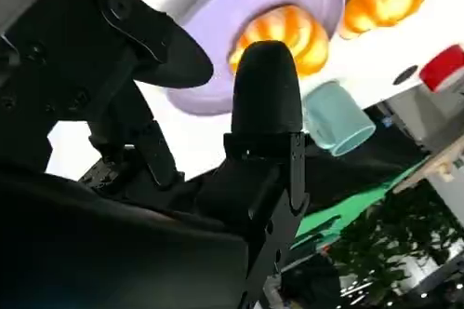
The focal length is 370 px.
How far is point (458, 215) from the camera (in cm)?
211.4
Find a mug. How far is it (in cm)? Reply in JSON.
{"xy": [337, 124], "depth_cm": 53.4}
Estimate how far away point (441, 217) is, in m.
3.341
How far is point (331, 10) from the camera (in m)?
0.365
